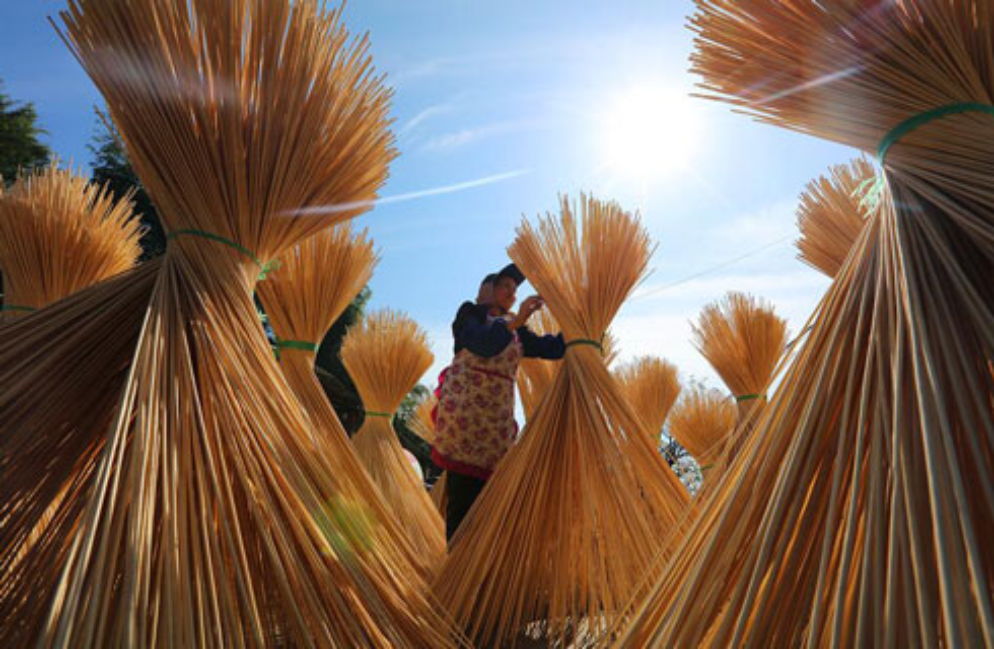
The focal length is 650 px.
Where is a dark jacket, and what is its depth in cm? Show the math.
Location: (500, 335)
Opposite edges: (453, 325), (564, 351)
Size in the image = √((564 - 453)² + (351 - 325)²) = 114 px
True size ≈ 55.0 cm
Depth = focal length · true size / size in the image = 650 · 55.0 / 114 = 313.6 cm
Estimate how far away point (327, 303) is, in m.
3.182
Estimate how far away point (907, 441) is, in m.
1.160
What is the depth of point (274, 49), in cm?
184.2
